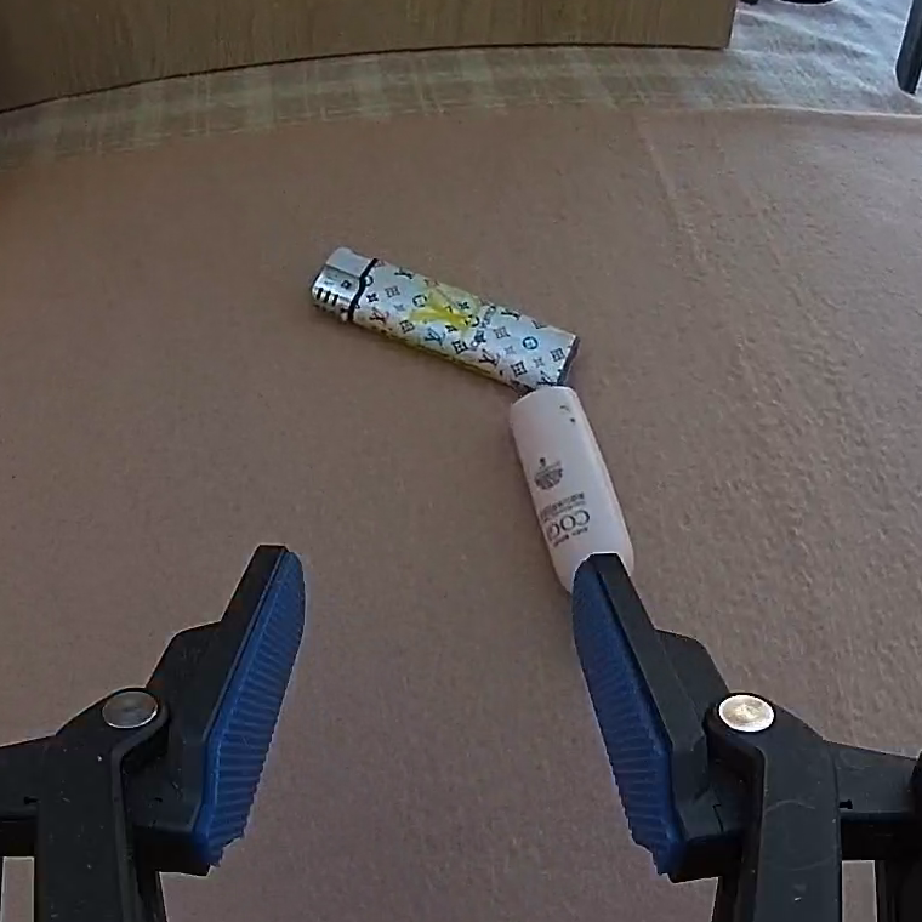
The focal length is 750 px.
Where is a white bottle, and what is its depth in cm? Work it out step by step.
Location: (572, 493)
Edges: (532, 497), (608, 473)
Apparent size = sqrt((608 - 532)^2 + (497 - 473)^2) = 80 px
Real size ≈ 2.0 cm
Distance = focal length * real size / apparent size = 750 * 2.0 / 80 = 18.8 cm
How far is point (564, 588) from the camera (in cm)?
18.7
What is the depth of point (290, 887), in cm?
14.3
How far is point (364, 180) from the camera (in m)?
0.265
